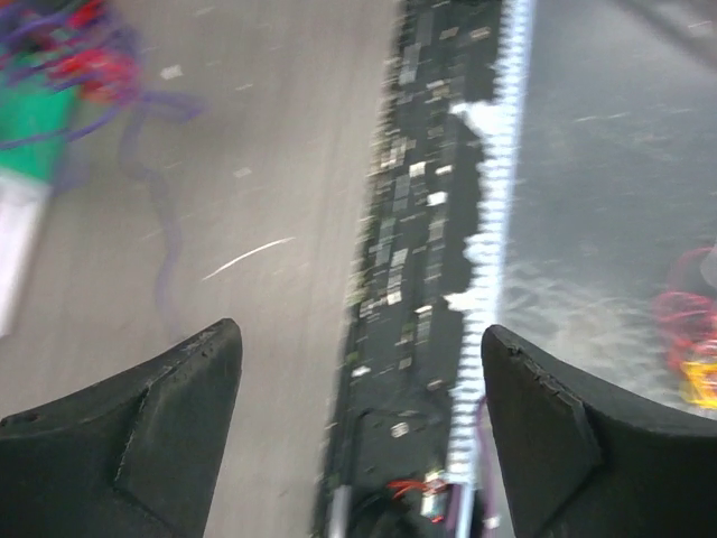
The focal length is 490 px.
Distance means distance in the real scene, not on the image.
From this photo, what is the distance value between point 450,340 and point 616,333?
7.17 inches

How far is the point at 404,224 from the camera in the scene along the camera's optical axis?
46.0cm

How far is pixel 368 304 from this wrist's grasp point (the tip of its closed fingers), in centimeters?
29.9

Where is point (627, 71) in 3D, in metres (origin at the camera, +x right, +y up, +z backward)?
(0.294, 0.216, -0.520)

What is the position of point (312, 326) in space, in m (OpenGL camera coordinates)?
(-0.041, -0.052, -0.437)

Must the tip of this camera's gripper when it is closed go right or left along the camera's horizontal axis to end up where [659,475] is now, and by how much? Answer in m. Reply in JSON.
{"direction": "right", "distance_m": 0.036}

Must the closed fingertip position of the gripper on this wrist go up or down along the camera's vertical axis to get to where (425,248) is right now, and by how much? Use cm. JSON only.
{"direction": "up", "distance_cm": 3.8}

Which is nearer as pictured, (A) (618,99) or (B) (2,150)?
(B) (2,150)

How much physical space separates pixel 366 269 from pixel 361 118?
144 millimetres

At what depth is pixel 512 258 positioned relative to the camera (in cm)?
47.6

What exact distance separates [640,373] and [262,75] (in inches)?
18.83

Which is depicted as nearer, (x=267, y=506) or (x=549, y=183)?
(x=267, y=506)

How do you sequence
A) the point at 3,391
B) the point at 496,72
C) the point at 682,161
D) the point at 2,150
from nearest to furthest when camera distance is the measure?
1. the point at 2,150
2. the point at 3,391
3. the point at 496,72
4. the point at 682,161

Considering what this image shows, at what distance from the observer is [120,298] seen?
40.7 cm

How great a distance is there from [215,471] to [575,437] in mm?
90

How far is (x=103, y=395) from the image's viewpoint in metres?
0.088

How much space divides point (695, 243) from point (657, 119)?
143 millimetres

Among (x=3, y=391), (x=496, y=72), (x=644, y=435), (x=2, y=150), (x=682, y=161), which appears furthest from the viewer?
(x=682, y=161)

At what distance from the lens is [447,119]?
476 millimetres

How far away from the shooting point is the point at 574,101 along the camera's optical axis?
504mm

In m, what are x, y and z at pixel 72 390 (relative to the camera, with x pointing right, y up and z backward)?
(-0.233, -0.099, -0.395)

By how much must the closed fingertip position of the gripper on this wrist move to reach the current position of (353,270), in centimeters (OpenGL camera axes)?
(-0.5, 1.7, -29.9)

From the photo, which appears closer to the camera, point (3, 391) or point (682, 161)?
point (3, 391)

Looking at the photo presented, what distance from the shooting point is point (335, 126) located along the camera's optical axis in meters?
0.455

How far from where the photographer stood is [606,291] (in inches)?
19.43

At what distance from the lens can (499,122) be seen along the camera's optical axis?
0.486m

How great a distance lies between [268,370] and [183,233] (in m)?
0.140
